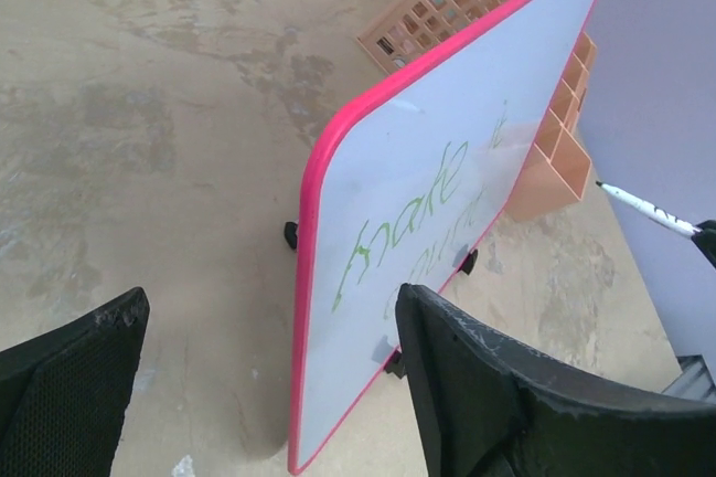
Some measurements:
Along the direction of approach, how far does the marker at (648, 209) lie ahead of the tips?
16.3 centimeters from the fingertips.
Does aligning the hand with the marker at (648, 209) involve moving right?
Yes
